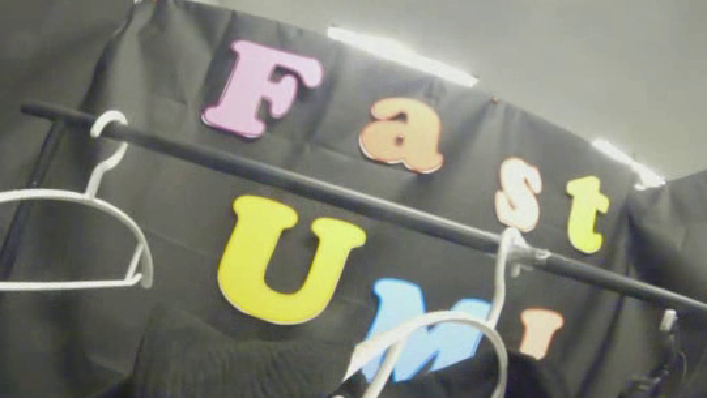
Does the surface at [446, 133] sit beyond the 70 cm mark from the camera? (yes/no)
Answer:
Yes.
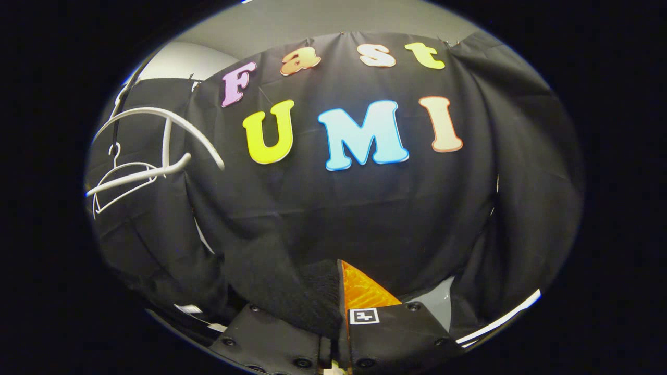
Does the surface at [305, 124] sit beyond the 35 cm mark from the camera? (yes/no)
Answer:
Yes.
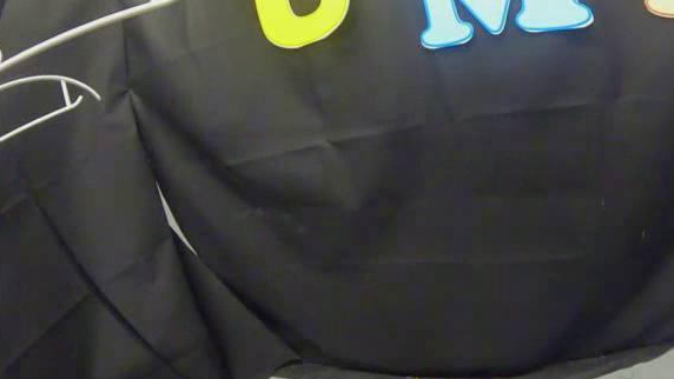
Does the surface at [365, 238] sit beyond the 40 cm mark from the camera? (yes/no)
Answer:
Yes.
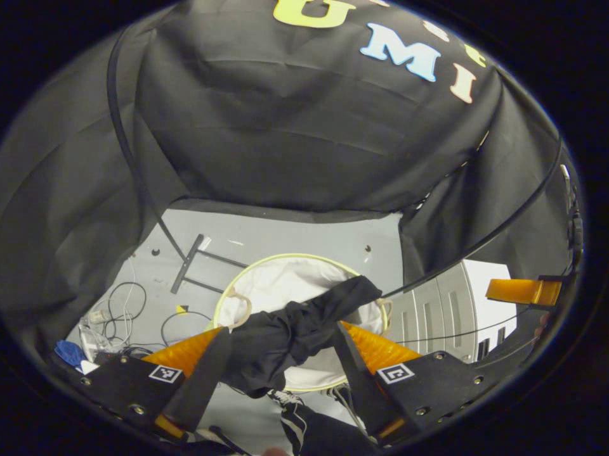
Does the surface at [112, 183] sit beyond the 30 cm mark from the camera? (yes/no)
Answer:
Yes.
